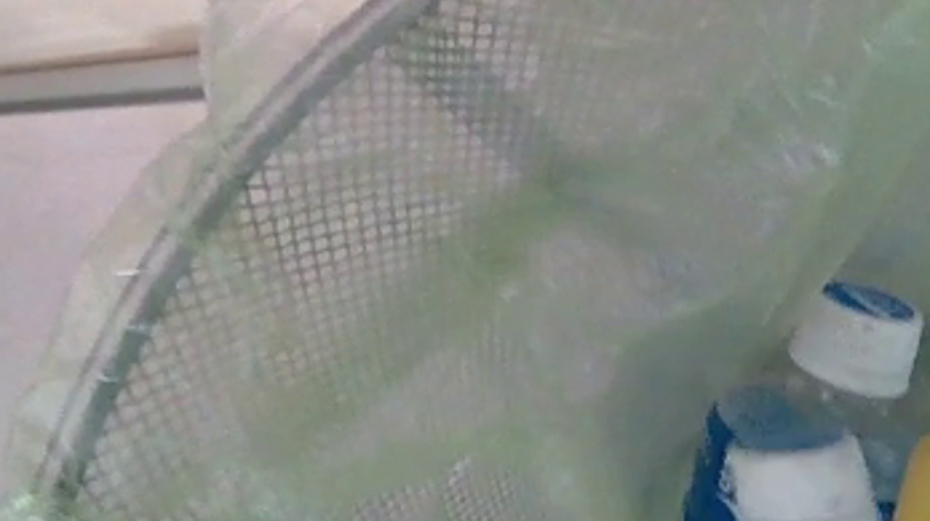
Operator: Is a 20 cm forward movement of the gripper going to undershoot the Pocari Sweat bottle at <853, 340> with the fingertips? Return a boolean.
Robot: false
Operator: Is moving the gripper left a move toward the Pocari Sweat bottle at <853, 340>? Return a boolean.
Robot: false
